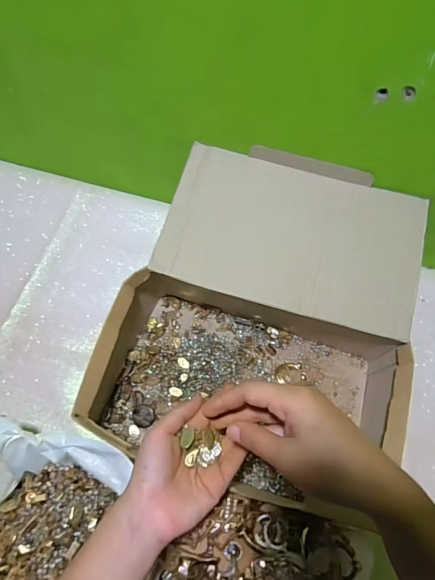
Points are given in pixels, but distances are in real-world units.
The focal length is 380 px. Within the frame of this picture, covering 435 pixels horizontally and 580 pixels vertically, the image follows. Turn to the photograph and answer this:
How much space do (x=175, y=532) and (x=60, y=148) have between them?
54.0 cm

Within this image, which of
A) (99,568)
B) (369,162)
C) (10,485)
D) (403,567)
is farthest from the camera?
(369,162)

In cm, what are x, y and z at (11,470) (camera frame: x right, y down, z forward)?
(-21.5, 18.9, 40.5)

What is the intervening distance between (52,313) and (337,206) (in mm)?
415

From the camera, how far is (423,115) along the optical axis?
45.1cm

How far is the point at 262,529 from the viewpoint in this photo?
36.1 cm

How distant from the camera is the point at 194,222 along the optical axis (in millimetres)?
476

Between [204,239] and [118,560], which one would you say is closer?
[118,560]

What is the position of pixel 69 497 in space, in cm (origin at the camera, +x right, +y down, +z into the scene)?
(-15.4, 21.7, 40.4)

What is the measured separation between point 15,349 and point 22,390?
0.06 meters

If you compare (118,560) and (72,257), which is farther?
(72,257)

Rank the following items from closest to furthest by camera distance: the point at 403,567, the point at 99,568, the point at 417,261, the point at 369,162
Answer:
the point at 403,567 → the point at 99,568 → the point at 417,261 → the point at 369,162

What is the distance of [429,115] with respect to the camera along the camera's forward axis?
17.57 inches

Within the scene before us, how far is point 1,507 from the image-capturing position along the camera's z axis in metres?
0.40

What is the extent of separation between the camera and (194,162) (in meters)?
0.50

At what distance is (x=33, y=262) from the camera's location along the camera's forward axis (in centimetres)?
57.3

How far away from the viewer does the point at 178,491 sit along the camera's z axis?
316 mm

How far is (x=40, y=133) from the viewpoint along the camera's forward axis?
1.864 ft

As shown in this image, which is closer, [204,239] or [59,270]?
[204,239]

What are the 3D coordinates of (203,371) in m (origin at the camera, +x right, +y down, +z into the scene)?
(-0.019, 0.108, 0.507)

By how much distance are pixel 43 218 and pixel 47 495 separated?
395 millimetres

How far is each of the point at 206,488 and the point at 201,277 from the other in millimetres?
224

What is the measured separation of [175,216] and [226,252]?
0.262 feet
